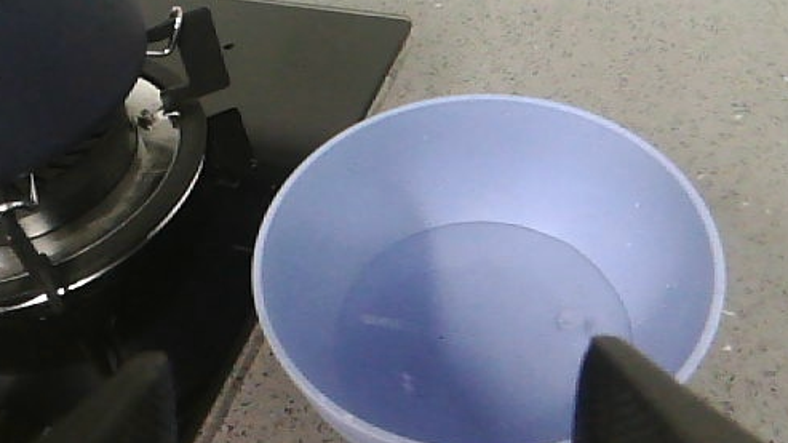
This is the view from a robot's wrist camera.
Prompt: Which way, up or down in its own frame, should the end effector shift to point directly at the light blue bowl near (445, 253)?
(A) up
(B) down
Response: (B)

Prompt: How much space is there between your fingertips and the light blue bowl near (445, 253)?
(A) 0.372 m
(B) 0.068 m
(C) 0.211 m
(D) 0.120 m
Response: (C)

